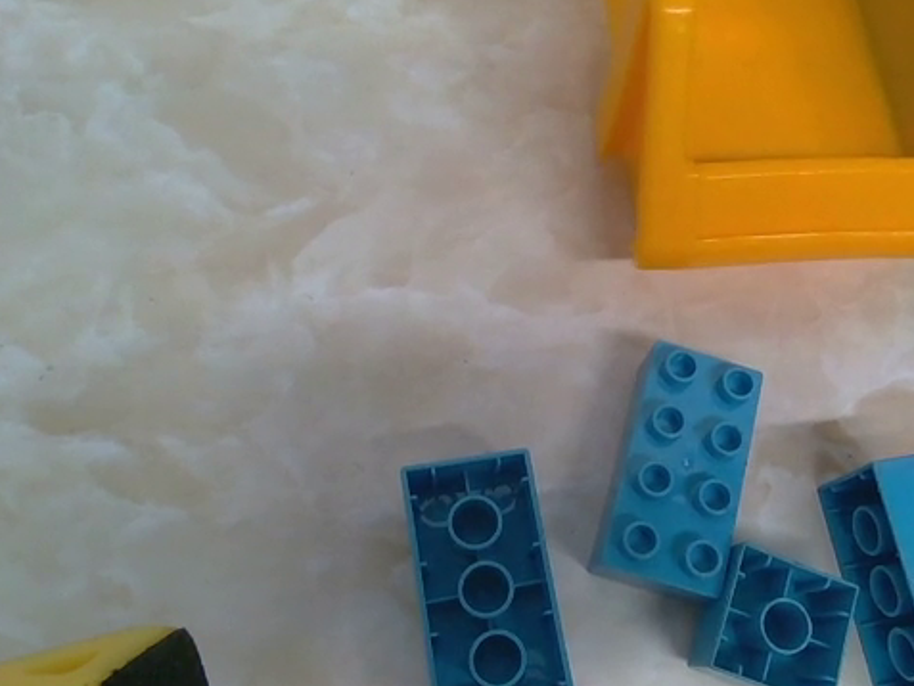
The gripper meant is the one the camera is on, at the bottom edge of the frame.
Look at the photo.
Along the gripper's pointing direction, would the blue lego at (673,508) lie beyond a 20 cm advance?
No.
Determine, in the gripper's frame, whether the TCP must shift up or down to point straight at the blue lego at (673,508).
Down.
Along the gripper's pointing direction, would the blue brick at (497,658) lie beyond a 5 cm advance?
Yes.
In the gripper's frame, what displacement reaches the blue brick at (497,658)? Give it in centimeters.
1.7 cm left, then 6.1 cm down, then 6.2 cm forward.
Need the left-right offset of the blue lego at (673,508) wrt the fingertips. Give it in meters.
0.026 m right.
